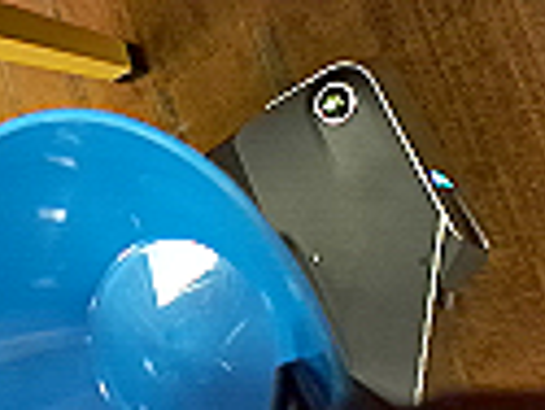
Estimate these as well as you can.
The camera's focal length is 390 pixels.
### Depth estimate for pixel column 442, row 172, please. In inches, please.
22.0 inches.

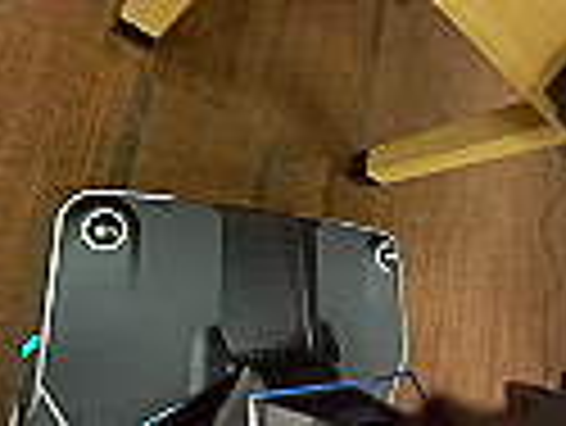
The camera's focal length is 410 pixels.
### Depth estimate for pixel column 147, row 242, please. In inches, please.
23.1 inches.

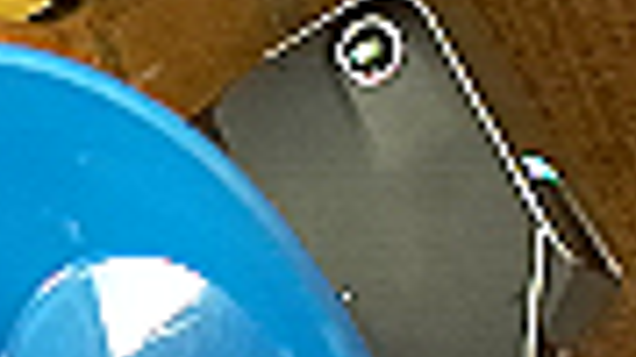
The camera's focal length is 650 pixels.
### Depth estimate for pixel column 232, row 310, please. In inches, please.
6.4 inches.

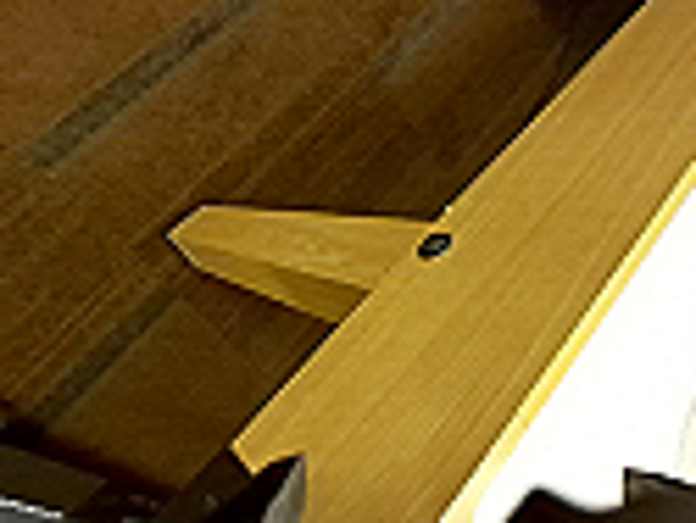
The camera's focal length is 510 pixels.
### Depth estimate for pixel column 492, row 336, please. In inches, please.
9.1 inches.

